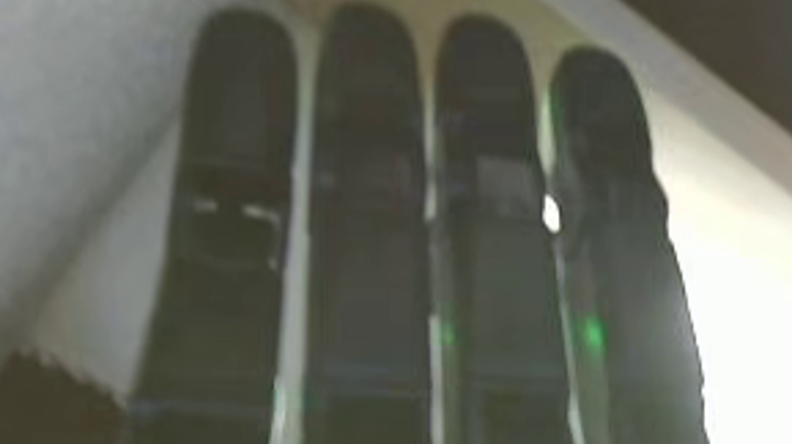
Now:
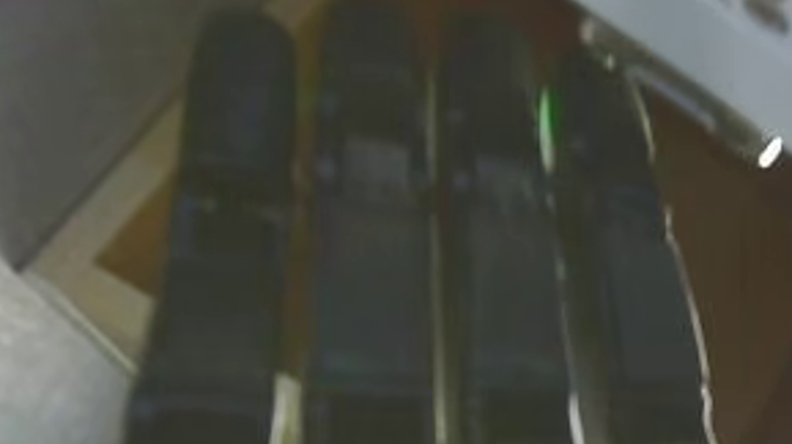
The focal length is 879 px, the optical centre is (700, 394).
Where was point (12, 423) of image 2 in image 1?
out of view
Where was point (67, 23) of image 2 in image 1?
out of view
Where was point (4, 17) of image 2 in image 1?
out of view
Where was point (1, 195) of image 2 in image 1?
out of view
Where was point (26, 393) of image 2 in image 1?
out of view
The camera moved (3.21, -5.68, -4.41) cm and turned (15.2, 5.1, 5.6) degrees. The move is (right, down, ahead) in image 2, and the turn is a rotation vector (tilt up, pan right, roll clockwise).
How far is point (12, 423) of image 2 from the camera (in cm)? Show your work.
Match in image 1: out of view, so can't triangulate
Depth ≈ 27.8 cm
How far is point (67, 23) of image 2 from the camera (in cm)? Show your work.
Match in image 1: out of view, so can't triangulate
Depth ≈ 19.9 cm
